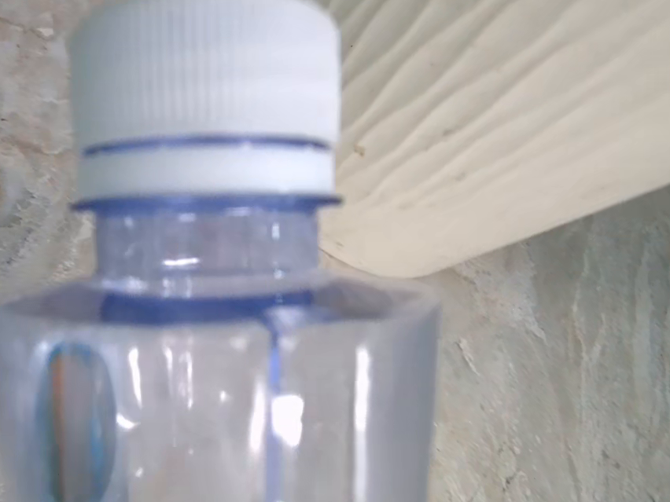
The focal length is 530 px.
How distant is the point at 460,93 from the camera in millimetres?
219

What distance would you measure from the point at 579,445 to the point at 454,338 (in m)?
0.125

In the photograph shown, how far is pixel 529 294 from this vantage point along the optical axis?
43.5 cm

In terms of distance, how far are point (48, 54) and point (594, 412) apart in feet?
1.400

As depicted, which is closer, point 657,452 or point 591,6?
point 591,6

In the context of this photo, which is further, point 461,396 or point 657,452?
point 657,452

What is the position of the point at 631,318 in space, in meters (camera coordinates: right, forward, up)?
(0.233, 0.504, -0.057)

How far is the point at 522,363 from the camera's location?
0.404 m

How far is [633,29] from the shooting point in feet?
0.608

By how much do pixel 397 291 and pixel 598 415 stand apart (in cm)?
19.7

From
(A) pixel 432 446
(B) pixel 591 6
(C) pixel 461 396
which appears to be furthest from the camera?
(C) pixel 461 396

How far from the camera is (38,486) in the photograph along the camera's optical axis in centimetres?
5.9

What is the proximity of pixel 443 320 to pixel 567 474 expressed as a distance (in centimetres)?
13.3

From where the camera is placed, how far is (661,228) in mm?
586

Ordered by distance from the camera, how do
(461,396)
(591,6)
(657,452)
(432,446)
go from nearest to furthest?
(591,6), (432,446), (461,396), (657,452)

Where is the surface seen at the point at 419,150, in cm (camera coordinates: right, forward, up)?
(3.1, 24.2, 3.7)

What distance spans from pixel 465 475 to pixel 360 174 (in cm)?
18.9

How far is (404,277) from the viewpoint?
1.164 feet

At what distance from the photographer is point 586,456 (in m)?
0.411

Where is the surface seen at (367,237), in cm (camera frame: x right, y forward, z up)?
(1.4, 30.0, 0.5)

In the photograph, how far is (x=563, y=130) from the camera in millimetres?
215

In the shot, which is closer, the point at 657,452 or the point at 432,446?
the point at 432,446

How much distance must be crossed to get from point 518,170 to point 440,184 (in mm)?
30
